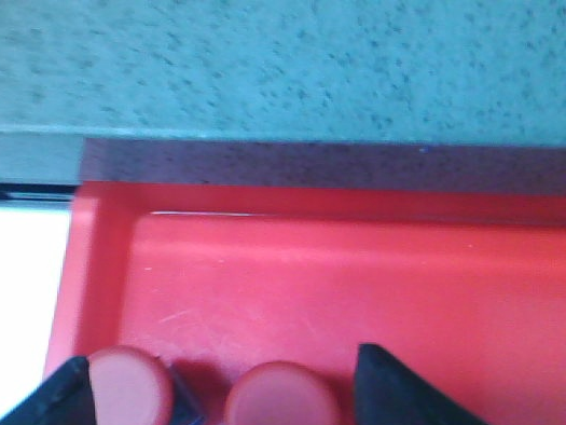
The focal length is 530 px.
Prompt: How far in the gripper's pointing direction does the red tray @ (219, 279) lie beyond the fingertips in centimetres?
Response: 15.0

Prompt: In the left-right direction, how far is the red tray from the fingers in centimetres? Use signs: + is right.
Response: -0.3

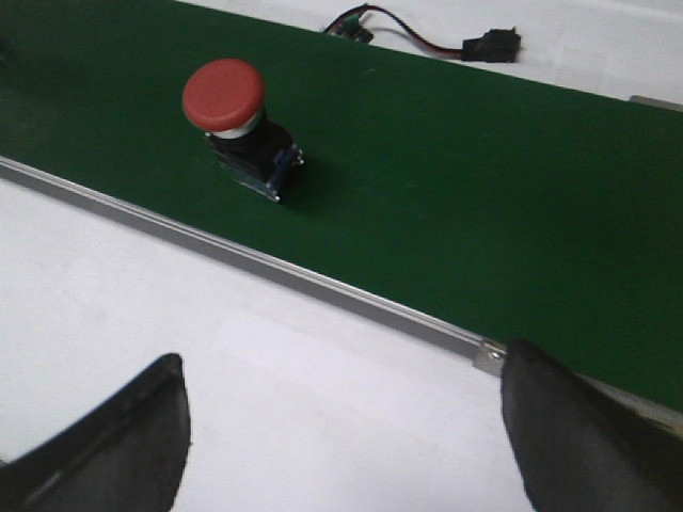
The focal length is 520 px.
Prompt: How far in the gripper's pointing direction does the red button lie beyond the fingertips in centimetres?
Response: 14.7

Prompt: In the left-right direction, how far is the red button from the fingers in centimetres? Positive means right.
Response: -5.5

